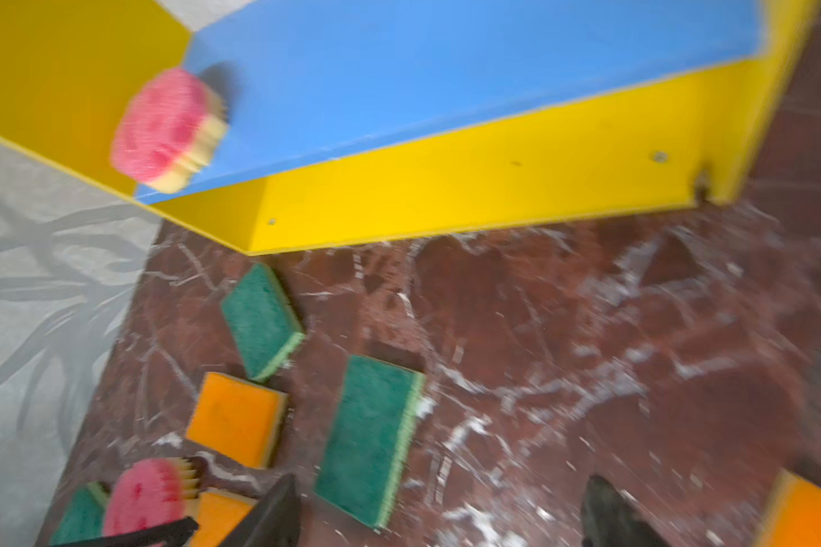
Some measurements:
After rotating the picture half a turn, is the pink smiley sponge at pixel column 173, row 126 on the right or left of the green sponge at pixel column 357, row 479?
Right
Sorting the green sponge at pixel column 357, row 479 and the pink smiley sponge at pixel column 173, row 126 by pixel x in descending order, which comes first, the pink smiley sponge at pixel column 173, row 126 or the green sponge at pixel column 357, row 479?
The green sponge
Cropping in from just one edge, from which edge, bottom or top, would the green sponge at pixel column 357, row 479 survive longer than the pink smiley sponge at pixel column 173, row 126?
Top
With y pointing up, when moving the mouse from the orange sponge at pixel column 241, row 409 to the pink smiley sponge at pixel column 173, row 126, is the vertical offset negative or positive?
Positive
